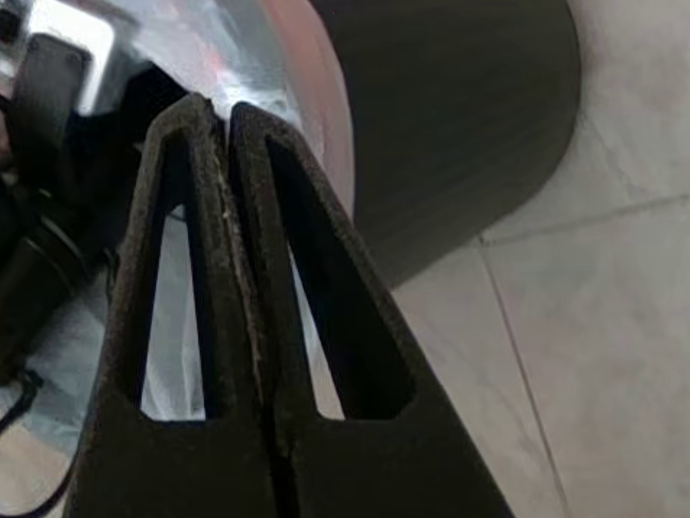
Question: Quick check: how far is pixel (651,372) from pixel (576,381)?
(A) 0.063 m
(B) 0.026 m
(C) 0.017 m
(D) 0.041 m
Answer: (D) 0.041 m

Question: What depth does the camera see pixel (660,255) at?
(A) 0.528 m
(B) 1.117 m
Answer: (A) 0.528 m

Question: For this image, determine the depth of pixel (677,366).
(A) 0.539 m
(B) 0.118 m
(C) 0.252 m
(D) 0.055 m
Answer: (A) 0.539 m

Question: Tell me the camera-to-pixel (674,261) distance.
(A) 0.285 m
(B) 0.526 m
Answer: (B) 0.526 m

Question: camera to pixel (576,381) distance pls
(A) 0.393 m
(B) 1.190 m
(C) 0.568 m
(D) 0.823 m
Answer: (C) 0.568 m

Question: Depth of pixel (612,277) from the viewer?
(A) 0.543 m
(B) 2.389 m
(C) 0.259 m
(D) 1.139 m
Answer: (A) 0.543 m

